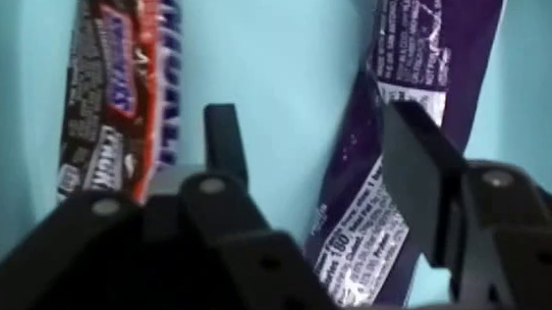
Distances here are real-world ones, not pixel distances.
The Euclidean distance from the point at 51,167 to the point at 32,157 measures 0.7 centimetres.
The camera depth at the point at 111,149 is 20.5 centimetres.
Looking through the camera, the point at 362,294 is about 23.2 centimetres away.
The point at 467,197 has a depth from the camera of 13.1 centimetres.
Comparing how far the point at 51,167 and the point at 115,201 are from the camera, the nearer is the point at 115,201.
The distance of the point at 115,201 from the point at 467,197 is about 6.1 centimetres.
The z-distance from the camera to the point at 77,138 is 20.8 centimetres.
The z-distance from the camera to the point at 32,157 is 21.7 centimetres.
